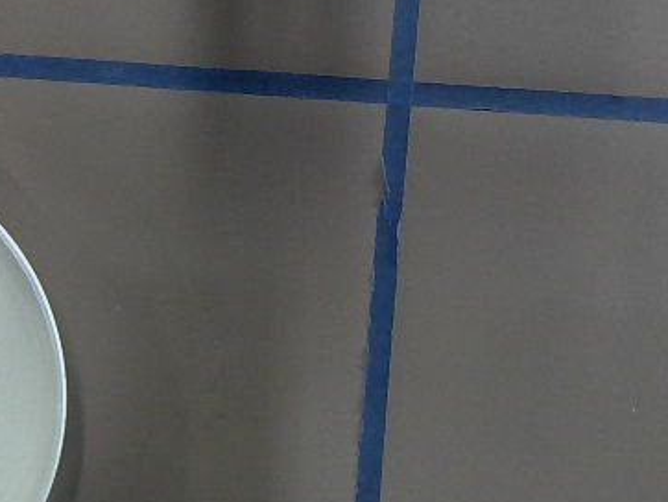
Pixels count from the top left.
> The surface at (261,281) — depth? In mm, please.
358 millimetres
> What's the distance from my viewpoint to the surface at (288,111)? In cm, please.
35.4 centimetres
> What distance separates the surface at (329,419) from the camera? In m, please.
0.359 metres
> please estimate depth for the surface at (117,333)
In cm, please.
36.2 centimetres
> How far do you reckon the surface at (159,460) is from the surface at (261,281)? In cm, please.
8.6 centimetres
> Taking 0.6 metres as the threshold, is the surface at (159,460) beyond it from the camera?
no
